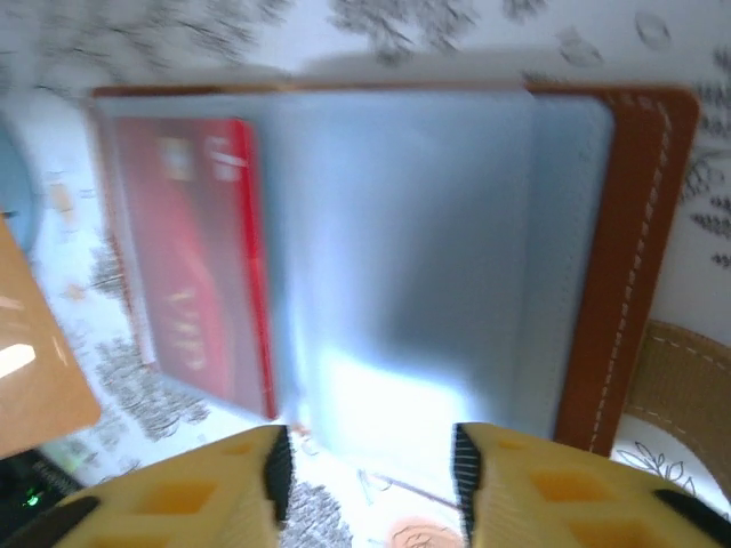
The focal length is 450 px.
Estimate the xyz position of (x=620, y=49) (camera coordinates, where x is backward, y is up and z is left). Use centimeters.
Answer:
(-7.2, 3.7, -4.1)

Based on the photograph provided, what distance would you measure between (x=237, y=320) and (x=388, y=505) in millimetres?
75

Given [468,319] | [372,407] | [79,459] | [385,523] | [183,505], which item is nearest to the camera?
[183,505]

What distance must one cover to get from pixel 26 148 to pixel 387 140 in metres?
0.168

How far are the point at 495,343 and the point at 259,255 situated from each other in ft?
0.201

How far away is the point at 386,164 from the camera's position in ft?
0.294

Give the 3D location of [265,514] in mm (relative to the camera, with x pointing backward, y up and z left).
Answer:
(-72, -39, 17)

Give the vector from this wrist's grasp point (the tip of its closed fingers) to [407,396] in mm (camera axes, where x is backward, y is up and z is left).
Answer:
(-16, 5, -8)

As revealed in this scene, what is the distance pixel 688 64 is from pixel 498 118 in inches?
1.14

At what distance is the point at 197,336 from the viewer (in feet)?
0.451

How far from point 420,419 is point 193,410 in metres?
0.110

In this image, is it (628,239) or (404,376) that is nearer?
(628,239)

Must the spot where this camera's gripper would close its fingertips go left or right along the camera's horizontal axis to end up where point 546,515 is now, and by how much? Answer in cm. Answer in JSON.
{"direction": "right", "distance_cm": 2.2}

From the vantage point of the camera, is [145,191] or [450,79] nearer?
[450,79]

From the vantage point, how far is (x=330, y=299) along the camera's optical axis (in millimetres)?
110

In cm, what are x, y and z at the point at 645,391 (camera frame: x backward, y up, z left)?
(-8.6, -2.3, -5.4)

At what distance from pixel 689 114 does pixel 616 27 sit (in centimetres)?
1.8

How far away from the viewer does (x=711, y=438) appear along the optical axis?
82mm

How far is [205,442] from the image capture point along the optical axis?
0.183m

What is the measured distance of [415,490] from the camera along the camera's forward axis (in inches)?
5.13

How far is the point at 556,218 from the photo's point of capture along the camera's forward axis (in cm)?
7.7

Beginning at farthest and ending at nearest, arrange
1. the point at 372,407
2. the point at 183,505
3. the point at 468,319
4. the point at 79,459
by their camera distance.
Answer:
the point at 79,459
the point at 372,407
the point at 468,319
the point at 183,505

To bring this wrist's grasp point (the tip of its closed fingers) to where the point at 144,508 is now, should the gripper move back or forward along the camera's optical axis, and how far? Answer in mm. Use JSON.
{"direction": "back", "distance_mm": 32}

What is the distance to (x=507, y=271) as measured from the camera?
0.278ft

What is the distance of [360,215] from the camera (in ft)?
0.317

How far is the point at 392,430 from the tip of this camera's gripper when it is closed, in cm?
2.5

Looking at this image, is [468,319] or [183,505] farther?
[468,319]
